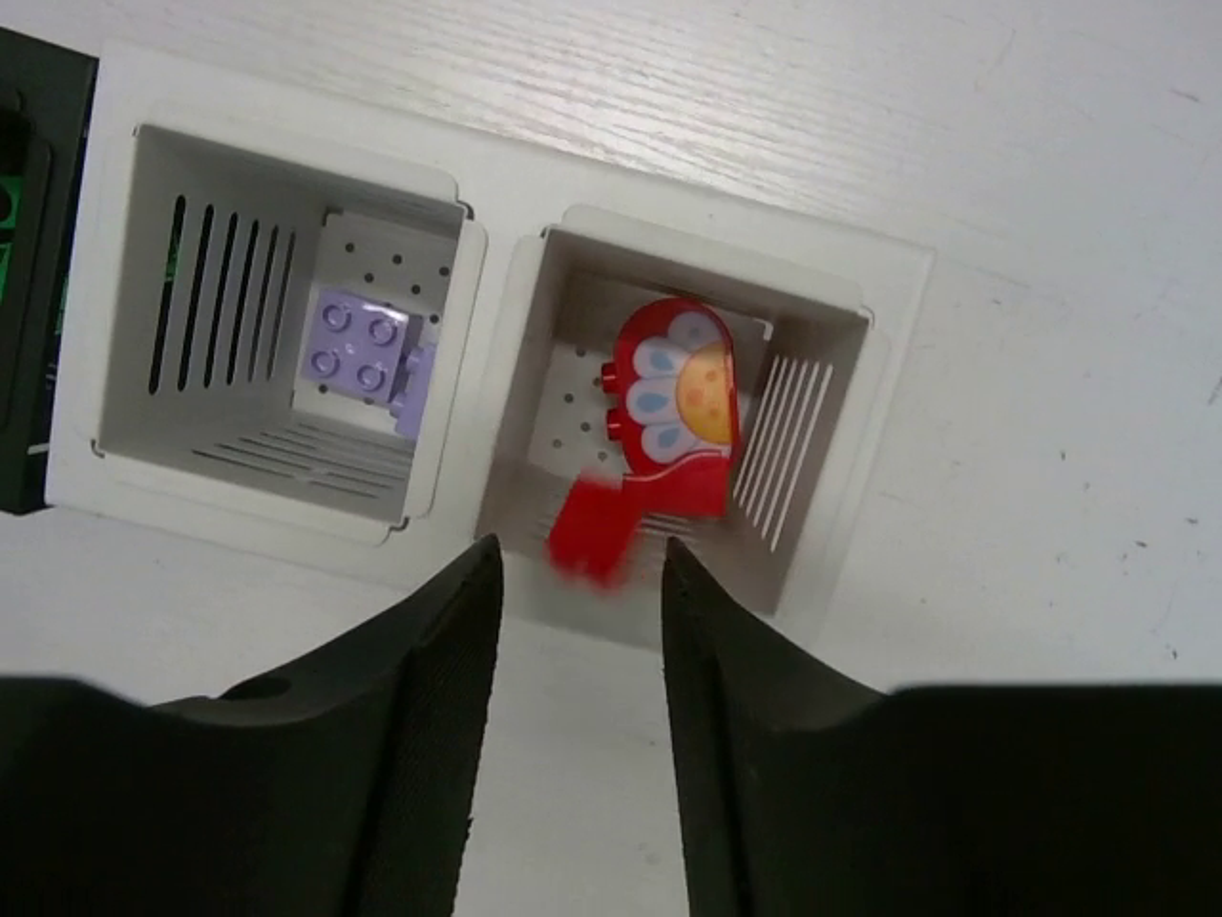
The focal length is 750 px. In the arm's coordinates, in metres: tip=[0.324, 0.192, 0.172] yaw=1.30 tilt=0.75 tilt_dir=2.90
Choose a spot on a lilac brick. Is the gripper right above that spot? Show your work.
Lilac brick: pixel (358, 335)
Where the gripper would land: (606, 463)
Gap right in the image ~ -0.082 m
Gap up in the image ~ 0.047 m
Image right, in the arm's axes = (cos(yaw), sin(yaw)) = (cos(1.30), sin(1.30)) = (0.267, 0.964)
Image up, in the arm's axes = (-sin(yaw), cos(yaw)) = (-0.964, 0.267)
Move = gap right * image right + gap up * image up = -0.082 * (0.267, 0.964) + 0.047 * (-0.964, 0.267) = (-0.067, -0.066) m
Target = tip + move = (0.324, 0.192) + (-0.067, -0.066) = (0.257, 0.126) m
Distance to move = sqrt((-0.067)**2 + (-0.066)**2) = 0.094 m
Lined up (within 0.02 m)? 0.094 >= 0.02, so no
